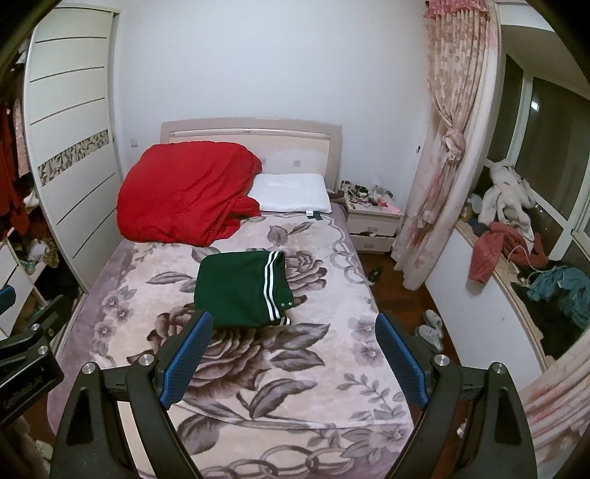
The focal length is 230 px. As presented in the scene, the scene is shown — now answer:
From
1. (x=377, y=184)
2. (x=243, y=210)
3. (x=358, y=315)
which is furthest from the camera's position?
(x=377, y=184)

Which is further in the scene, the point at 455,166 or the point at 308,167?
the point at 308,167

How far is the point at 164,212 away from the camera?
3.306ft

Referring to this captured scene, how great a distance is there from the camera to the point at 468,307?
3.380 ft

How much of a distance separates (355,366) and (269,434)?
1.202 feet

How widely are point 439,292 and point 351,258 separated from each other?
0.799 meters

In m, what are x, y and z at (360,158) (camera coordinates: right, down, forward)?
(0.498, -0.677, 1.596)

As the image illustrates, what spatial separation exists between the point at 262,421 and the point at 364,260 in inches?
55.71

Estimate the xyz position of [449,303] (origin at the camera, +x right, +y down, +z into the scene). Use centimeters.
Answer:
(102.6, 38.2, 121.5)

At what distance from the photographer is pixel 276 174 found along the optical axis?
1.548 meters

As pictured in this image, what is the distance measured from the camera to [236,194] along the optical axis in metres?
1.205

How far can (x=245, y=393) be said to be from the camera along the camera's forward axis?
57.0 cm

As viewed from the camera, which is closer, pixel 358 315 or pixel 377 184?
pixel 358 315

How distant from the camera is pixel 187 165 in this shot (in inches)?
43.69

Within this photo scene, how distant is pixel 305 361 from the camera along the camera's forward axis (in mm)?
681

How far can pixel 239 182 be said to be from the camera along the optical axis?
124.4cm

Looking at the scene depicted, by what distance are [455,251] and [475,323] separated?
0.484 meters
